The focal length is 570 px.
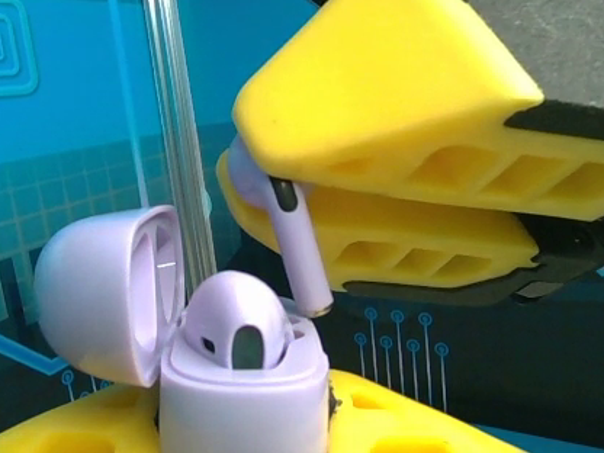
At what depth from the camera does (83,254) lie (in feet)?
0.212

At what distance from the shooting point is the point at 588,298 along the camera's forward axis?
25.95 inches

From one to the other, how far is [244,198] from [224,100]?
742 mm

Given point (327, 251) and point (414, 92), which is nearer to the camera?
point (414, 92)

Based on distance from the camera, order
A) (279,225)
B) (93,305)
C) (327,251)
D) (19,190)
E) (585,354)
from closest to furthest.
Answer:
(93,305), (279,225), (327,251), (19,190), (585,354)

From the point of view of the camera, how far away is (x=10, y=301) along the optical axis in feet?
2.019

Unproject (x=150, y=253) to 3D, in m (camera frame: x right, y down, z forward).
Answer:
(-0.020, 0.003, 0.072)

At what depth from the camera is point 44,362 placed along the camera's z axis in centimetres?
65.6

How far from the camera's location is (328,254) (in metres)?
0.105

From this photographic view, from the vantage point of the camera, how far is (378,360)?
0.802 meters

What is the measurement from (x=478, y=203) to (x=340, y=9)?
0.120 feet

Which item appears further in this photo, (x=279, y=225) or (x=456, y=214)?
(x=456, y=214)

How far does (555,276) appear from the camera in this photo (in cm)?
12.6

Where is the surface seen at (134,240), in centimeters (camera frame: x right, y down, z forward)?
(-2.0, 0.2, 6.7)

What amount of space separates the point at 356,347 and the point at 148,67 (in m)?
0.501

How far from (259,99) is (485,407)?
0.747 metres

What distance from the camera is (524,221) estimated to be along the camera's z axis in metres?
0.119

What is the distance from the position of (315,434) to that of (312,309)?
0.072 ft

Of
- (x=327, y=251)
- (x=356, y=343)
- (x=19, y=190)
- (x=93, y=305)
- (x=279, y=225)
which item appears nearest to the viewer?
(x=93, y=305)

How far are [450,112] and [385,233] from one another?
0.110 feet

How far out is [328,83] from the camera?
0.259 feet

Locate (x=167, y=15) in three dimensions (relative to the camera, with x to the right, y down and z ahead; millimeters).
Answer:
(-194, -306, 788)

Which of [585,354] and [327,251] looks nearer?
[327,251]
